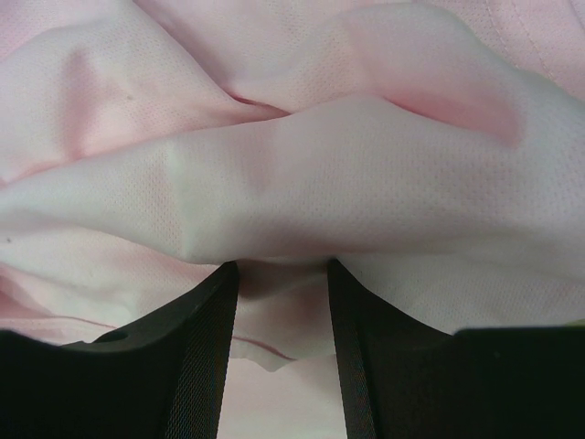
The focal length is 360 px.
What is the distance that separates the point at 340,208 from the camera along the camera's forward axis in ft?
0.357

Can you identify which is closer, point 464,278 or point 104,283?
point 464,278

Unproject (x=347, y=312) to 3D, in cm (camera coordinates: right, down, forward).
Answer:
(1.4, 2.4, 9.5)

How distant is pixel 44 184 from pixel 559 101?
17.5cm

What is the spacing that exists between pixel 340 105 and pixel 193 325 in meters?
0.080

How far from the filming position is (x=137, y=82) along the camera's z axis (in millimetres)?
134

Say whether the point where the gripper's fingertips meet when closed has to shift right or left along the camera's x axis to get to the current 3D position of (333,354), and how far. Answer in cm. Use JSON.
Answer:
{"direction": "right", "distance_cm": 2.2}

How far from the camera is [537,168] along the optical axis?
98 mm

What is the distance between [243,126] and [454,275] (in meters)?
0.092

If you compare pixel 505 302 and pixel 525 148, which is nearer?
pixel 525 148

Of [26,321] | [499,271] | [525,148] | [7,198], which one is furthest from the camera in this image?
[26,321]

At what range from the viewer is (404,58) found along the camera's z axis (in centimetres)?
11.0

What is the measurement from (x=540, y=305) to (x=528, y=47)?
0.281 feet

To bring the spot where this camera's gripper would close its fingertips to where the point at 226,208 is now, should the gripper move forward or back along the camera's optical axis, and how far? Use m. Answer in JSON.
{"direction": "back", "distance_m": 0.032}

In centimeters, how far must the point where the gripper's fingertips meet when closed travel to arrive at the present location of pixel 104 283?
7.9

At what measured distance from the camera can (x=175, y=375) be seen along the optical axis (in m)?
0.069

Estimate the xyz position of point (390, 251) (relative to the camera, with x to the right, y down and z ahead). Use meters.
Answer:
(0.034, 0.010, 0.126)

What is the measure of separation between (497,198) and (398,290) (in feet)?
0.170

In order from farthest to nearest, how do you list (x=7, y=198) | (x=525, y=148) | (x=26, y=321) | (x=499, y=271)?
(x=26, y=321) → (x=7, y=198) → (x=499, y=271) → (x=525, y=148)

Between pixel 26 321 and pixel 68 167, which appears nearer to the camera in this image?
pixel 68 167

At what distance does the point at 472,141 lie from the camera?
10.3 centimetres

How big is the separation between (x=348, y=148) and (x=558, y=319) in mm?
95

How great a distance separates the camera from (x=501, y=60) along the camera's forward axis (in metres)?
0.101

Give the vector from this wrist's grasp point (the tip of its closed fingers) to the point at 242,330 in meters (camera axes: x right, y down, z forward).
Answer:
(-0.017, 0.027, 0.005)

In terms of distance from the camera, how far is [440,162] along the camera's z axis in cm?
10.3

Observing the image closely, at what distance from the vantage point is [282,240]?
0.390ft

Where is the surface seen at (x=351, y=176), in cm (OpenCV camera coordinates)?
(1.7, -1.4, 10.9)
